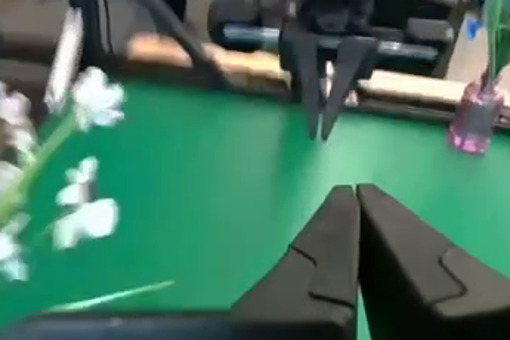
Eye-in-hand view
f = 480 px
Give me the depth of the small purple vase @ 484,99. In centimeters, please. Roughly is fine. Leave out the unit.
70
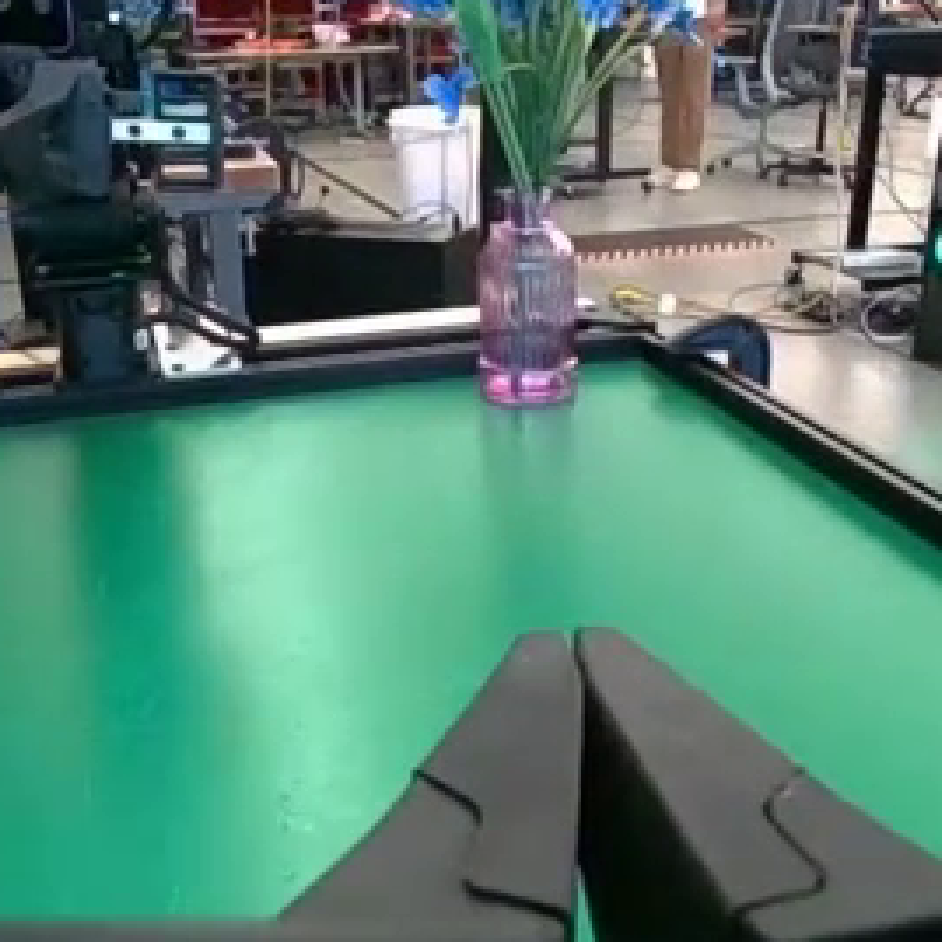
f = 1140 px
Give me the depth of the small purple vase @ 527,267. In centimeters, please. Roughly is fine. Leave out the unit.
70
